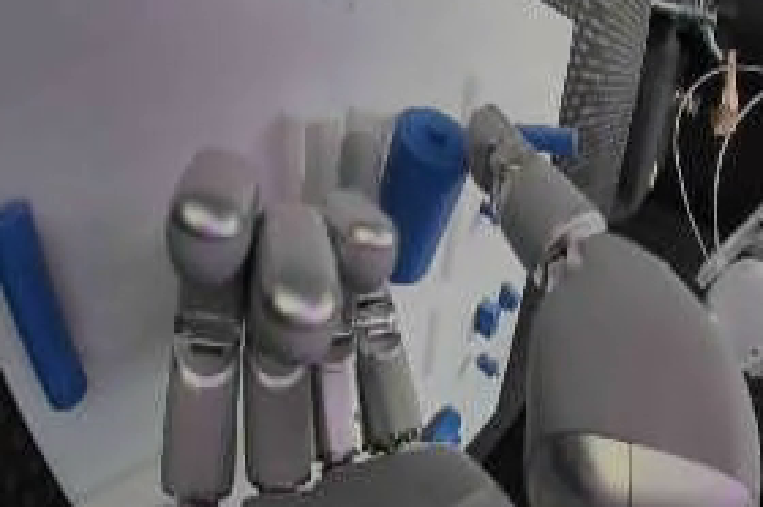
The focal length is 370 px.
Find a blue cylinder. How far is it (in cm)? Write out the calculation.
Pixel: (423, 175)
Opposite edges: (383, 189), (452, 204)
Span in pixels = √((452 - 383)² + (204 - 189)²) = 71 px
Actual span ≈ 3.0 cm
Distance = focal length × actual span / span in pixels = 370 × 3.0 / 71 = 15.6 cm
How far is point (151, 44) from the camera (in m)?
0.084
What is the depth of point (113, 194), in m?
0.087
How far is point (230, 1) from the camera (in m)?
0.099
